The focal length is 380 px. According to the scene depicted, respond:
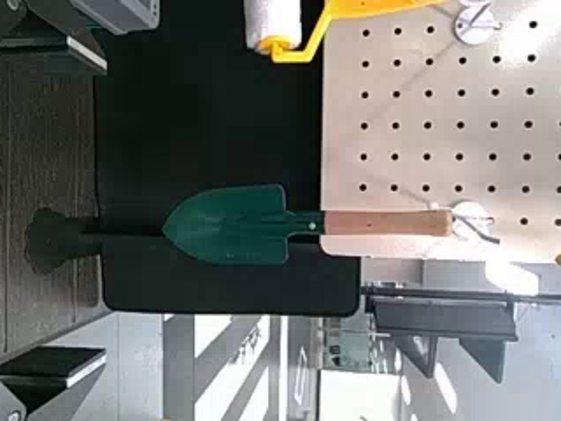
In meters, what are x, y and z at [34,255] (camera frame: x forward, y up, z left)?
(0.342, -0.040, 0.219)

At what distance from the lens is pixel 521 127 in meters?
0.349

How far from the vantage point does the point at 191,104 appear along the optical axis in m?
0.406

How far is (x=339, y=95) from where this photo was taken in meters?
0.377

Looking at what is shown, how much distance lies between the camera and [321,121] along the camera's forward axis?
39.0cm

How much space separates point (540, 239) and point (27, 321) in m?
0.470

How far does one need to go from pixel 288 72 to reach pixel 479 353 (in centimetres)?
187.1

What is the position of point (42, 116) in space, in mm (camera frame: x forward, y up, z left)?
(354, 87, 218)

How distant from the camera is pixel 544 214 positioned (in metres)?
0.345

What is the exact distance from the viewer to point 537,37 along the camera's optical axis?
1.135 ft

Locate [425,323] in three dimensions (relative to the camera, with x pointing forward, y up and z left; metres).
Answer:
(1.629, -0.495, -0.631)

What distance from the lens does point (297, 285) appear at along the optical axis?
0.398 metres

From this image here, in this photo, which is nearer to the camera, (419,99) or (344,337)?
(419,99)

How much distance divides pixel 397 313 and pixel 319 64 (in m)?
1.520

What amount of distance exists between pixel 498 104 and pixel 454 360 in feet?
6.616

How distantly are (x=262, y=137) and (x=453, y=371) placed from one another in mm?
2088

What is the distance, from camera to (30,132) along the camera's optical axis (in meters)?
0.338

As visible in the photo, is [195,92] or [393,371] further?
[393,371]

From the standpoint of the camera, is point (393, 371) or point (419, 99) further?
point (393, 371)

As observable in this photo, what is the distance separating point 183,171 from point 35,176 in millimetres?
133

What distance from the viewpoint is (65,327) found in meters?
0.380
